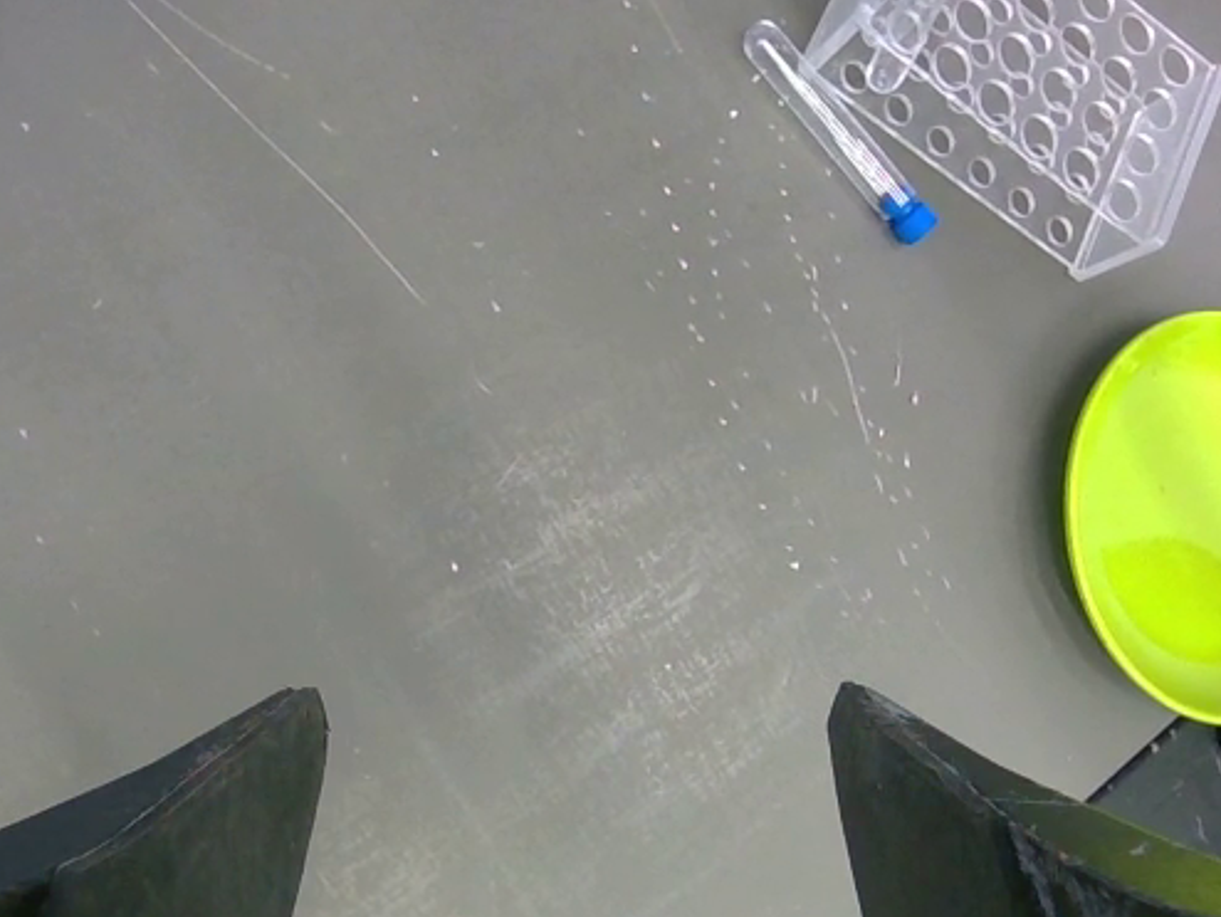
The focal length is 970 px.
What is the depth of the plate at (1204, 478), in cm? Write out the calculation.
Actual size ≈ 14.9 cm
Opposite edges: (1204, 312), (1204, 720)
Apparent size = 720 - 312 = 408 px
Depth = focal length × actual size / apparent size = 970 × 14.9 / 408 = 35.4 cm
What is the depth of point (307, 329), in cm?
27.0
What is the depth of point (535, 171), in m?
0.292
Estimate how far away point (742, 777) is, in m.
0.305
